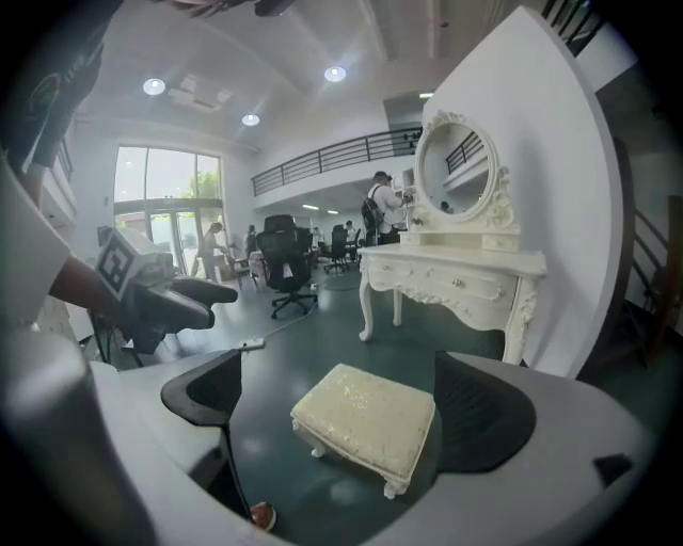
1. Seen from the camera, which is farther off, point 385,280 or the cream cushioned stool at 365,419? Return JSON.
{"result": "point 385,280"}
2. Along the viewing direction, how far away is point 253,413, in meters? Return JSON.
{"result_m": 0.658}
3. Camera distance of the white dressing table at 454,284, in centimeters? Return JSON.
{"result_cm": 54.6}
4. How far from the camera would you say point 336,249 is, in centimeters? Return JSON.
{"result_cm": 378.7}
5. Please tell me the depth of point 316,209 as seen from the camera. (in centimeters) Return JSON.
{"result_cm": 617.8}
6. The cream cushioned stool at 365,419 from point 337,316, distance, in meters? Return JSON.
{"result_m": 1.401}
